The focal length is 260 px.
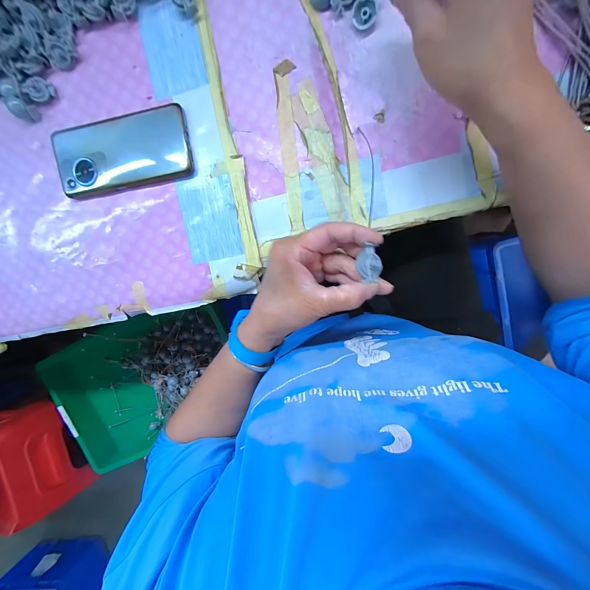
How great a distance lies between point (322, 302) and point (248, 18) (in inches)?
12.43

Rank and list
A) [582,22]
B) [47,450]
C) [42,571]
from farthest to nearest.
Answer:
1. [42,571]
2. [47,450]
3. [582,22]

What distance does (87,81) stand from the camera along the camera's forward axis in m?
0.306

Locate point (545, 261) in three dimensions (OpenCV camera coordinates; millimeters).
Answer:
(247, -33, 257)

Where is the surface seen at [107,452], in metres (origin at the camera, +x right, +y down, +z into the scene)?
(-0.563, 0.475, 0.786)

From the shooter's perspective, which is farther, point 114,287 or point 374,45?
point 114,287

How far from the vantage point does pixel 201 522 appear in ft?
0.595

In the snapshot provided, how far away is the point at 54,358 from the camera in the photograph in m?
0.717

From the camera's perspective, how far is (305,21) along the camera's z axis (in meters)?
0.272

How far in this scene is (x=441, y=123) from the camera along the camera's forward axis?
0.274 meters

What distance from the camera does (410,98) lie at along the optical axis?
27.7 centimetres

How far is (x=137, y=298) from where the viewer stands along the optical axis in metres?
0.340

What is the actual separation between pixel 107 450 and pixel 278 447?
0.880 meters

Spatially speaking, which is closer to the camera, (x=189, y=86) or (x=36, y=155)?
(x=189, y=86)

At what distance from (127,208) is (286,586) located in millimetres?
378

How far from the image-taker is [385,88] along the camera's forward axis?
28.0cm

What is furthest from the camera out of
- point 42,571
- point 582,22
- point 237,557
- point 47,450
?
point 42,571

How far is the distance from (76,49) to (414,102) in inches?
15.04

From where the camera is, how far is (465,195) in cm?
28.5

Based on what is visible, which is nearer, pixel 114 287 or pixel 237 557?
pixel 237 557

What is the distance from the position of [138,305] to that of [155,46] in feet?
0.989

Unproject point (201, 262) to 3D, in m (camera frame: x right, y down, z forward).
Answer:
(-0.117, -0.040, 0.325)

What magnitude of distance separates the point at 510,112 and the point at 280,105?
212 mm
